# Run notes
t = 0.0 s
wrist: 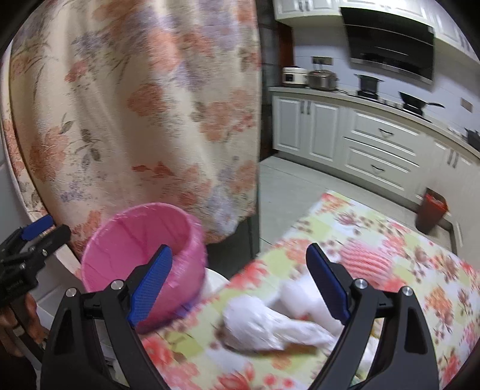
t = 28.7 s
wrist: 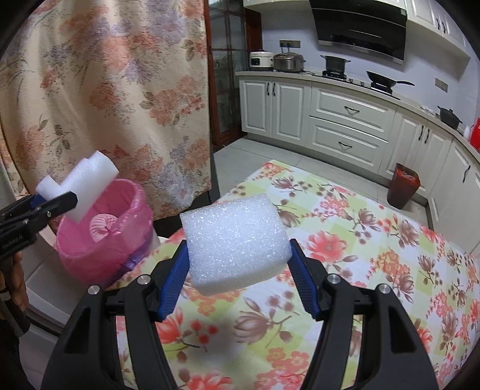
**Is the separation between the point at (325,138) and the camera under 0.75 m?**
no

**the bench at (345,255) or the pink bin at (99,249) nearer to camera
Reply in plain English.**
Looks like the pink bin.

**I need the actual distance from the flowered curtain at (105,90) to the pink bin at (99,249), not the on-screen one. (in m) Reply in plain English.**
Close to 0.34 m.

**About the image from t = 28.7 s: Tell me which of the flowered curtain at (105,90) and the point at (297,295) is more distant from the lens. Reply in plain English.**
The flowered curtain at (105,90) is deeper.

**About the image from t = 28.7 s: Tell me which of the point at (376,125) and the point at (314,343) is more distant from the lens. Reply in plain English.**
The farther one is the point at (376,125).

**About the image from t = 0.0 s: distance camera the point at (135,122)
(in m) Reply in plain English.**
0.30 m, roughly.

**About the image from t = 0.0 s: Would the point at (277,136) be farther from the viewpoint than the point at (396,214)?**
yes

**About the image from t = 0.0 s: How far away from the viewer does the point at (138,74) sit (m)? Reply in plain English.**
Somewhere near 0.25 m.

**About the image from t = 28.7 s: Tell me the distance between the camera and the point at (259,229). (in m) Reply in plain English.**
0.11 m from the camera.

